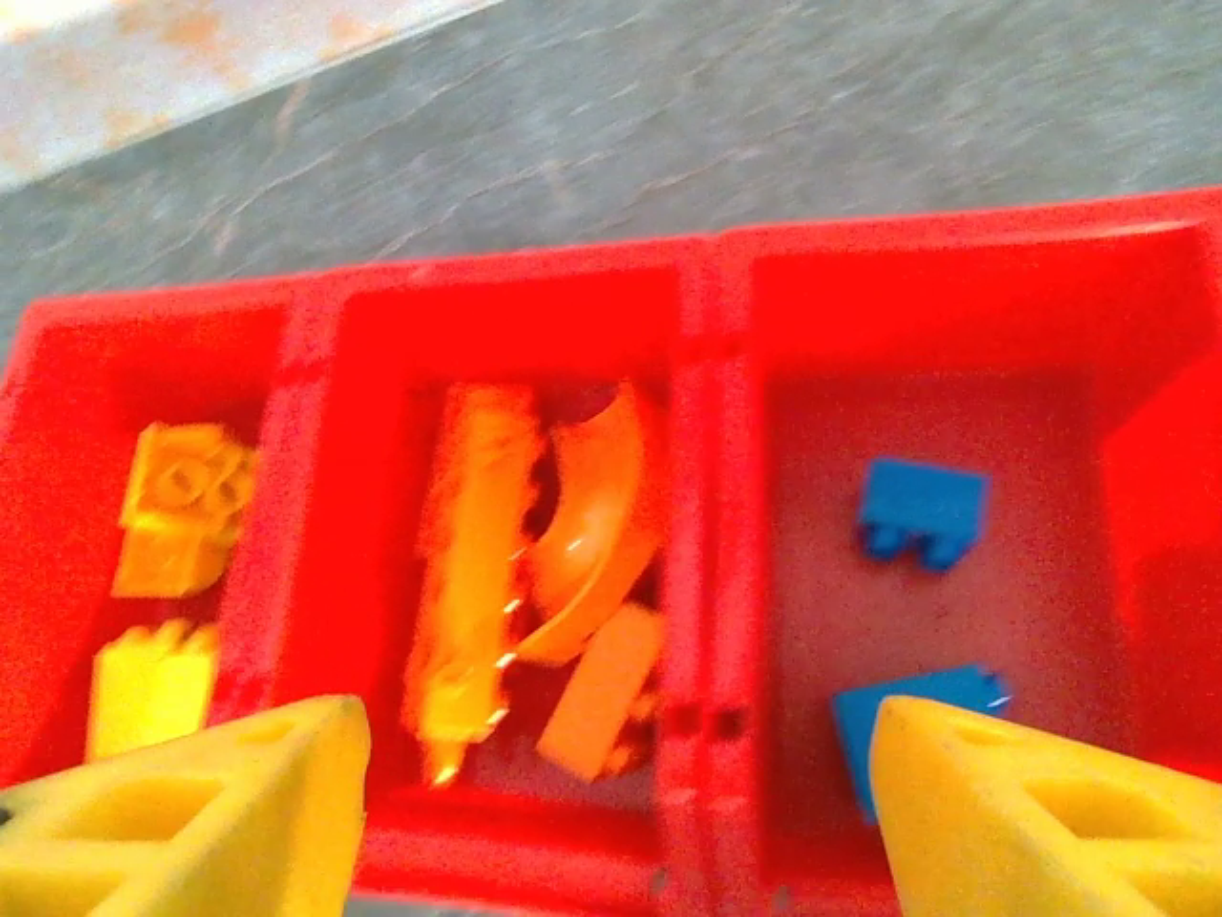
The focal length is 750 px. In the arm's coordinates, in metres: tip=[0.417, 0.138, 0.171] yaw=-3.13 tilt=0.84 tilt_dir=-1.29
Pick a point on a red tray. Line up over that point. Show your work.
Red tray: pixel (1033, 348)
Going straight down, the gripper lands at: (717, 727)
Error right in the image ~ 0.092 m
Error up in the image ~ 0.107 m
Image right, in the arm's axes = (cos(yaw), sin(yaw)) = (cos(-3.13), sin(-3.13)) = (-1.000, -0.012)
Image up, in the arm's axes = (-sin(yaw), cos(yaw)) = (0.012, -1.000)
Move = error right * image right + error up * image up = 0.092 * (-1.000, -0.012) + 0.107 * (0.012, -1.000) = (-0.091, -0.108) m
New position = tip + move = (0.417, 0.138) + (-0.091, -0.108) = (0.326, 0.030) m
Distance to move = sqrt((-0.091)**2 + (-0.108)**2) = 0.141 m
Lined up already (within 0.02 m)? 0.141 >= 0.02, so no
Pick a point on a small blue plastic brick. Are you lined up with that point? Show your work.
Small blue plastic brick: pixel (927, 507)
Going straight down, the gripper lands at: (717, 727)
Error right in the image ~ 0.054 m
Error up in the image ~ 0.056 m
Image right, in the arm's axes = (cos(yaw), sin(yaw)) = (cos(-3.13), sin(-3.13)) = (-1.000, -0.012)
Image up, in the arm's axes = (-sin(yaw), cos(yaw)) = (0.012, -1.000)
Move = error right * image right + error up * image up = 0.054 * (-1.000, -0.012) + 0.056 * (0.012, -1.000) = (-0.053, -0.057) m
New position = tip + move = (0.417, 0.138) + (-0.053, -0.057) = (0.364, 0.081) m
Distance to move = sqrt((-0.053)**2 + (-0.057)**2) = 0.078 m
Lined up (within 0.02 m)? 0.078 >= 0.02, so no
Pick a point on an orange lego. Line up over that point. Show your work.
Orange lego: pixel (482, 488)
Going straight down, the gripper lands at: (717, 727)
Error right in the image ~ -0.072 m
Error up in the image ~ 0.067 m
Image right, in the arm's axes = (cos(yaw), sin(yaw)) = (cos(-3.13), sin(-3.13)) = (-1.000, -0.012)
Image up, in the arm's axes = (-sin(yaw), cos(yaw)) = (0.012, -1.000)
Move = error right * image right + error up * image up = -0.072 * (-1.000, -0.012) + 0.067 * (0.012, -1.000) = (0.073, -0.066) m
New position = tip + move = (0.417, 0.138) + (0.073, -0.066) = (0.490, 0.072) m
Distance to move = sqrt(0.073**2 + (-0.066)**2) = 0.098 m
Lined up already (within 0.02 m)? 0.098 >= 0.02, so no
